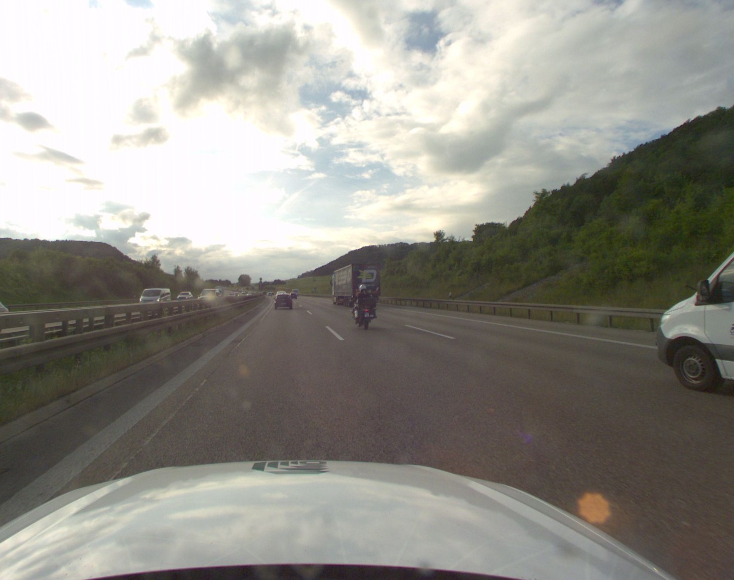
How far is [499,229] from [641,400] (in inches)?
2228

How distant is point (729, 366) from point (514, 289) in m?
33.2

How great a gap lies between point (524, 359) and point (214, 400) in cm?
688

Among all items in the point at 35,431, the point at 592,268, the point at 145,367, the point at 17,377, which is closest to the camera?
the point at 35,431

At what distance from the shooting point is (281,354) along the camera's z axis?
35.9 feet

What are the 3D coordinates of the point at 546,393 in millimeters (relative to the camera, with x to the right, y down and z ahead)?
(2482, 1470, 7162)

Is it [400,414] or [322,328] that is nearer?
[400,414]

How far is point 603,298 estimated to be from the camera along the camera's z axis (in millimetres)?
27387

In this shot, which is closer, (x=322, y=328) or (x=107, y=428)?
(x=107, y=428)

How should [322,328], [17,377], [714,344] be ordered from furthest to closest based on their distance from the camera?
[322,328]
[714,344]
[17,377]

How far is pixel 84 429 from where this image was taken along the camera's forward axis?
470 centimetres

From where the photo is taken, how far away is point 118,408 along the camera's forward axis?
18.4ft

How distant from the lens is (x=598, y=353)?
451 inches

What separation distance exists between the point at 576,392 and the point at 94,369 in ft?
24.7

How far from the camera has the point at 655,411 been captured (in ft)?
20.4

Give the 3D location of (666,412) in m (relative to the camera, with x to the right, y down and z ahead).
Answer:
(3.47, 1.44, 6.21)

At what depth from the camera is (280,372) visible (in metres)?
8.54

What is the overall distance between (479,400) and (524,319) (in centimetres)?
1787

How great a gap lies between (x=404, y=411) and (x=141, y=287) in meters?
76.3

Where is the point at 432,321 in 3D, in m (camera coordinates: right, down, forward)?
(2.97, 1.49, 23.19)

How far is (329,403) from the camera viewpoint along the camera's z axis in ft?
20.2

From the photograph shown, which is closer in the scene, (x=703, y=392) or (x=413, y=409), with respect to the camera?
(x=413, y=409)

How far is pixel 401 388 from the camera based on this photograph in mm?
7280
